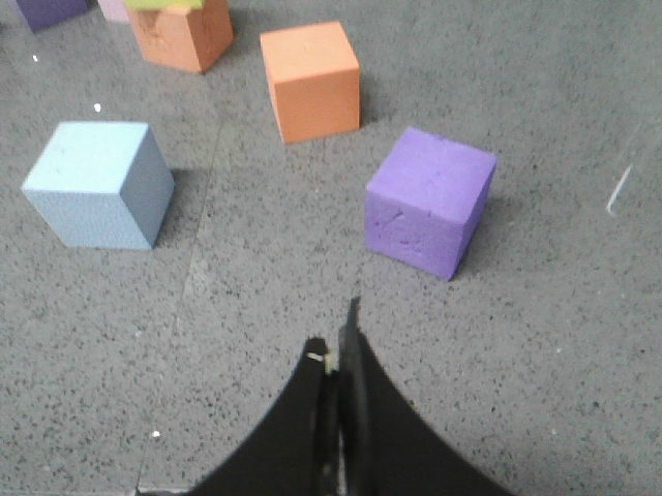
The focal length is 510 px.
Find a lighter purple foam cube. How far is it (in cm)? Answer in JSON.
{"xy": [426, 196], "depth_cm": 27.8}
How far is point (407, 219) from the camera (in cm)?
28.6
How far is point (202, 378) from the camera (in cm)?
28.5
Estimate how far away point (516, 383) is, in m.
0.275
